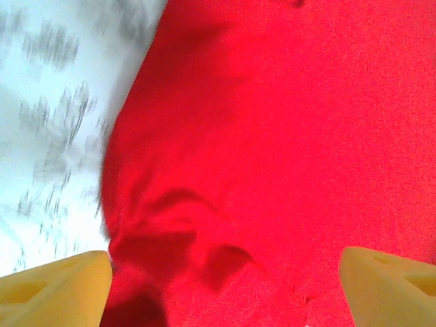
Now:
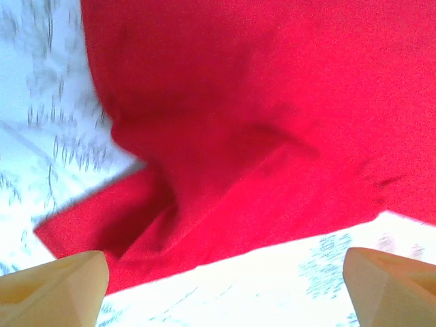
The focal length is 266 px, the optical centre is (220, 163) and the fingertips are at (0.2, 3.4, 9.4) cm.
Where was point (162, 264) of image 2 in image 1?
out of view
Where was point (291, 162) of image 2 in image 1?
[248, 280]
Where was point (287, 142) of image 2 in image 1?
[250, 262]
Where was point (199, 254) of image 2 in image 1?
out of view
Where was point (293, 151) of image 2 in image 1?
[251, 270]
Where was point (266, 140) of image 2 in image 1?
[235, 261]
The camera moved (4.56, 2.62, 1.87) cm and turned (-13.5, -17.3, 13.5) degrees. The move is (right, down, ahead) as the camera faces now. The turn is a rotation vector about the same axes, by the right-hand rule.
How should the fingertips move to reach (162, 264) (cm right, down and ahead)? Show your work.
Match in image 1: out of view, so can't triangulate
Estimated depth ≈ 15.9 cm
Right of the camera = (x - centre x) * depth / focal length = (162 - 220) * 15.9 / 266 = -3.5 cm
Down from the camera = (y - centre y) * depth / focal length = (264 - 163) * 15.9 / 266 = 6.0 cm
From the fingertips = (right, down, depth) - fingertips = (-3.5, 6.0, 15.9) - (0.2, 3.4, 9.4) = (-3.7, 2.6, 6.5) cm
If I closed now, would that point be between the fingertips? no
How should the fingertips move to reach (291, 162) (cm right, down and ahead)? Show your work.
Match in image 1: (248, 280)
Lens distortion: small
Without the rotation = (248, 280) rotated by (13.5, 17.3, -13.5) degrees = (350, 199)
Shift in x = 350 - 291 = 59 px
Pixels from centre = 350 - 220 = 130 px
Depth = (focal length * move right - pixels from centre * move ahead) / shift = (266 * 4.56 - 130 * 1.87) / 59 = (1212.96 - 243.1) / 59 = 969.86 / 59 = 16.4 cm
Right of the camera = (x - centre x) * depth / focal length = (291 - 220) * 16.4 / 266 = 4.4 cm
Down from the camera = (y - centre y) * depth / focal length = (162 - 163) * 16.4 / 266 = -0.1 cm
From the fingertips = (right, down, depth) - fingertips = (4.4, -0.1, 16.4) - (0.2, 3.4, 9.4) = (4.2, -3.5, 7.0) cm
If I closed now, would that point be between the fingertips? no
